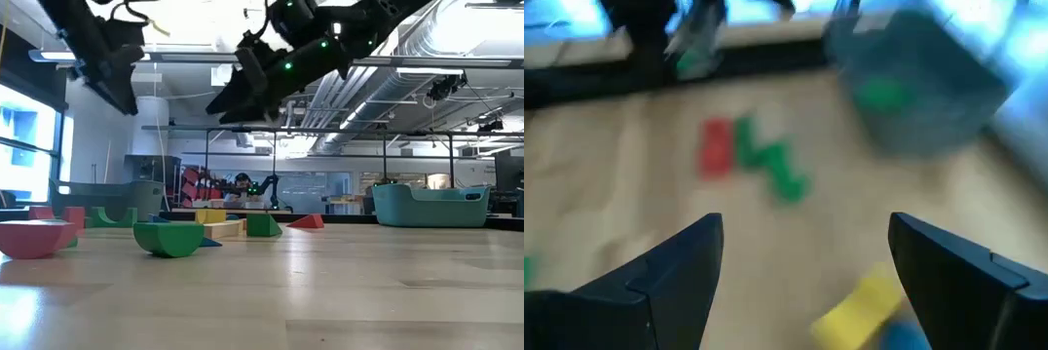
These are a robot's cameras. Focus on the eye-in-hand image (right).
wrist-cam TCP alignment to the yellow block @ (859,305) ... right by 48 mm and down by 122 mm
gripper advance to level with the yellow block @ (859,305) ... 94 mm
